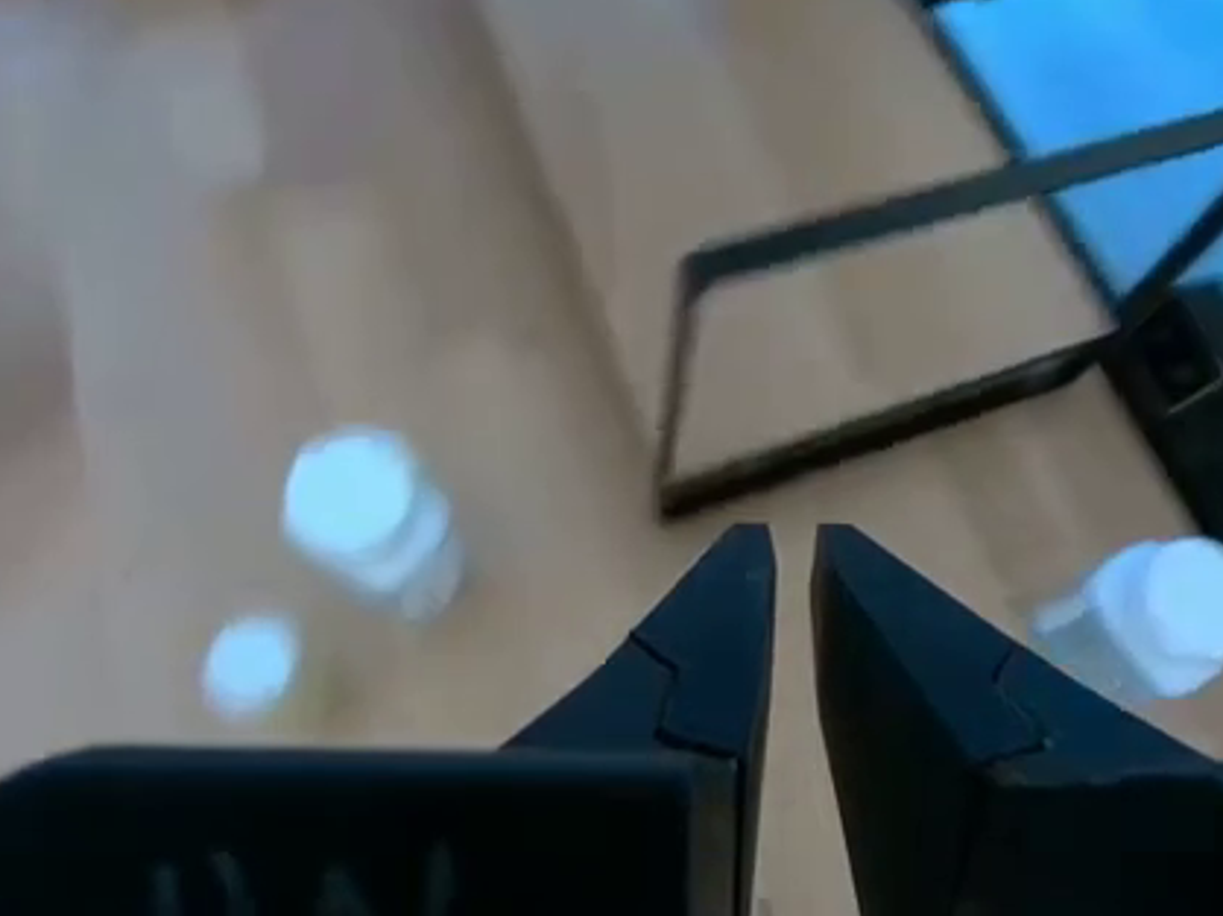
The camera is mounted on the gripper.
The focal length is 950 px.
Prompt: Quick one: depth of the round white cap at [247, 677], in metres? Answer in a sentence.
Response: Seen from the camera, the round white cap at [247, 677] lies at a depth of 0.289 metres.

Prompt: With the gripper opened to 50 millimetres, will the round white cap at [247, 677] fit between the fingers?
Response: yes

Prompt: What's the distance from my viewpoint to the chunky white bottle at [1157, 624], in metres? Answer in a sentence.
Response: Relative to the camera, the chunky white bottle at [1157, 624] sits at a depth of 0.305 metres.

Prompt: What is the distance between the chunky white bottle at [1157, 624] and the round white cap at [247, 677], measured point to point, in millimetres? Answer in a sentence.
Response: The Euclidean distance from the chunky white bottle at [1157, 624] to the round white cap at [247, 677] measures 288 millimetres.

